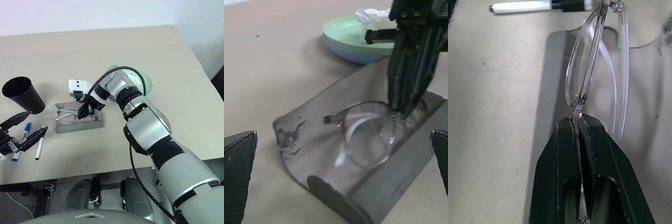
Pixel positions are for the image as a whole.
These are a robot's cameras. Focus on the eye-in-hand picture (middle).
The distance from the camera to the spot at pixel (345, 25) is 43 centimeters.
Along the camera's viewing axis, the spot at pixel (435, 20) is 20 centimeters out.
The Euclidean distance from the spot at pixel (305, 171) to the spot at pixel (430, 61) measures 13 centimeters.
